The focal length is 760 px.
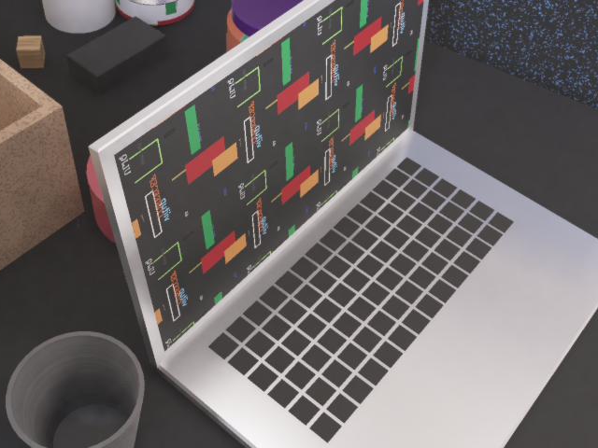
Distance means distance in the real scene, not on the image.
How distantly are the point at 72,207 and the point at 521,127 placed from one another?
434mm

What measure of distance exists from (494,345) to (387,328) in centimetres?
8.2

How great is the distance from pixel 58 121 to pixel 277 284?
0.205 meters

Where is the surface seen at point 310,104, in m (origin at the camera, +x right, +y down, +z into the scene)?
(0.008, -0.086, 0.543)

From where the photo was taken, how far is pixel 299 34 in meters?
0.490

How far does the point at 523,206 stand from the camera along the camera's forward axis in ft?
2.188

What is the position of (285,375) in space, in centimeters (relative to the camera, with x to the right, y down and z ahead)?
(-1.0, 10.9, 54.3)

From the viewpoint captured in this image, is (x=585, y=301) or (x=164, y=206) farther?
(x=585, y=301)

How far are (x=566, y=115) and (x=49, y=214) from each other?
507mm

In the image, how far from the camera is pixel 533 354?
57.4 centimetres

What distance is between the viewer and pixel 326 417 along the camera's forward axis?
0.526 meters

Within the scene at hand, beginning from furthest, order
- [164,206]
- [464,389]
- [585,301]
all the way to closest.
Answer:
[585,301] → [464,389] → [164,206]

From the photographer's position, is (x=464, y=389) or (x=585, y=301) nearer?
(x=464, y=389)

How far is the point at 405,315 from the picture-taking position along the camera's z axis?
58.6 centimetres

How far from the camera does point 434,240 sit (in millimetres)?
633

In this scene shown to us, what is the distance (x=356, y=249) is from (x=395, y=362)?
4.11 inches

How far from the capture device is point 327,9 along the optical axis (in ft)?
1.653

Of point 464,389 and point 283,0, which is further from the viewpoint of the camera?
point 283,0

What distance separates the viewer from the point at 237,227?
1.772ft

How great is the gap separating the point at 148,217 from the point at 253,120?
98 millimetres

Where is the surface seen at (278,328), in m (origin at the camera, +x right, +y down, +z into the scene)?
(-0.015, 0.078, 0.567)

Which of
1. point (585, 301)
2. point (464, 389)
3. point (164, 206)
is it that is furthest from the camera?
point (585, 301)

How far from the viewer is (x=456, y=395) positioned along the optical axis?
547mm
